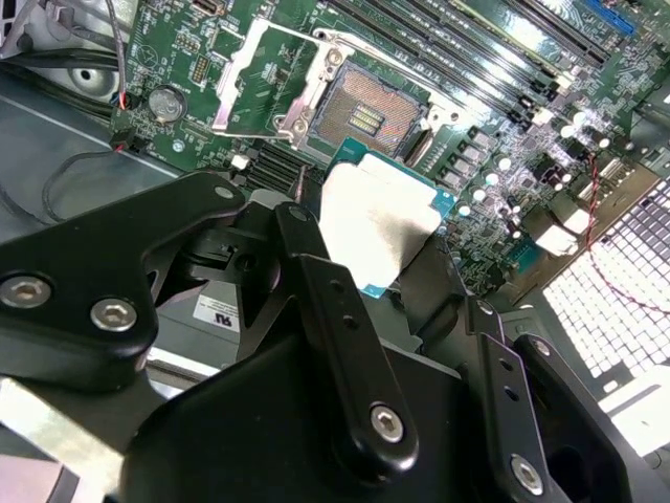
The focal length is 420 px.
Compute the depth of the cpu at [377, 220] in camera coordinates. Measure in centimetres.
Around 15.1 centimetres.
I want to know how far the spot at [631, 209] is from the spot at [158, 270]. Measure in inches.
About 10.9 inches, straight-line.
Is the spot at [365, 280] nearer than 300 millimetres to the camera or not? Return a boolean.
true
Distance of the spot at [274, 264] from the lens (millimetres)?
Roughly 110 millimetres.
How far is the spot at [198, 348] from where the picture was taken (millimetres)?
180 millimetres from the camera.
